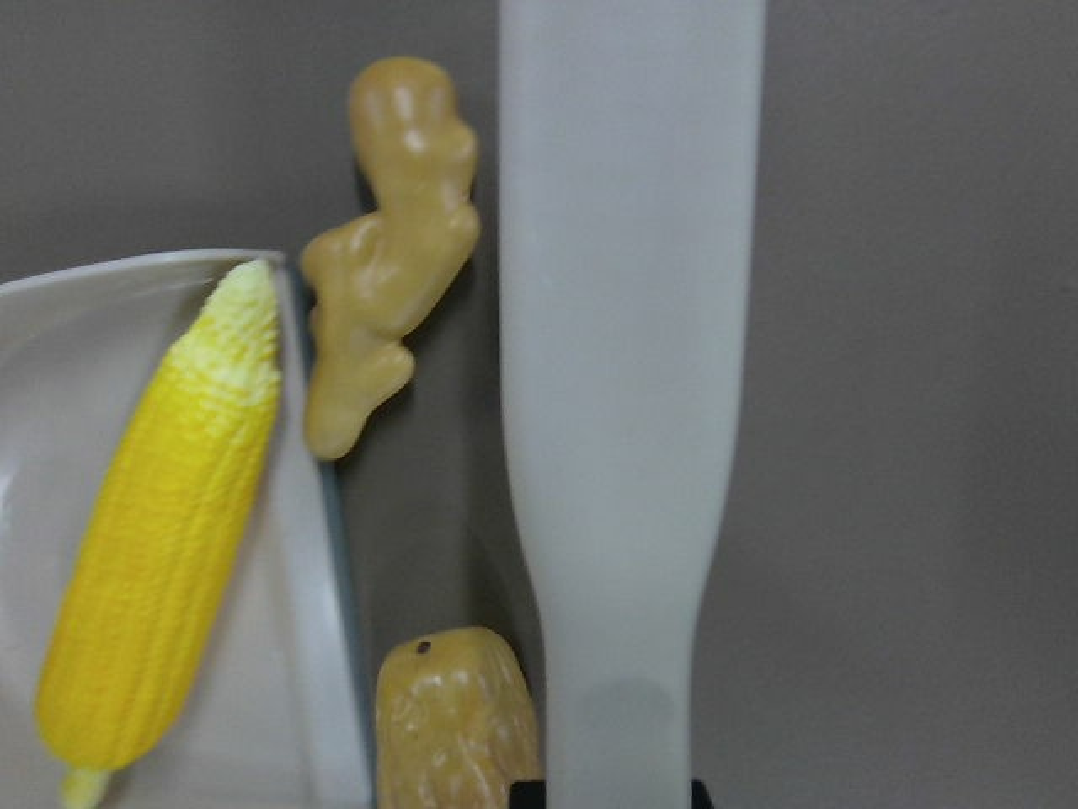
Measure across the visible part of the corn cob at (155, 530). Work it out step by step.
Actual size ≈ 4.6 cm
Edges: (95, 509), (233, 557)
Size in pixels = sqrt((233 - 95)^2 + (557 - 509)^2) = 146 px
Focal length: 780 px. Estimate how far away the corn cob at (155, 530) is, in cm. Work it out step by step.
Depth = focal length * actual size / size in pixels = 780 * 4.6 / 146 = 24.6 cm
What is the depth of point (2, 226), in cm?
28.7
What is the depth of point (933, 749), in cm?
28.8
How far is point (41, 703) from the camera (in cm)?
26.3
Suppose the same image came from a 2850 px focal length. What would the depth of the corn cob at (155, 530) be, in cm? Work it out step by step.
Depth = focal length * actual size / size in pixels = 2850 * 4.6 / 146 = 89.8 cm
